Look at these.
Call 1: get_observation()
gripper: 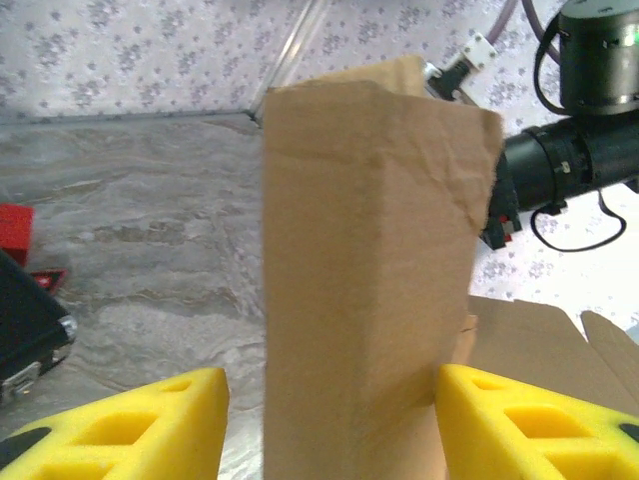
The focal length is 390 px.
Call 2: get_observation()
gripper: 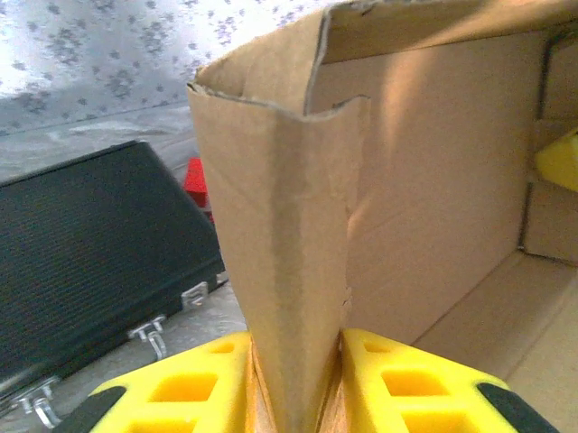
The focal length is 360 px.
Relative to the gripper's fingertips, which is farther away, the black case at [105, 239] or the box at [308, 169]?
the black case
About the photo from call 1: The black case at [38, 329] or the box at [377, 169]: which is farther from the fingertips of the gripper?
the black case
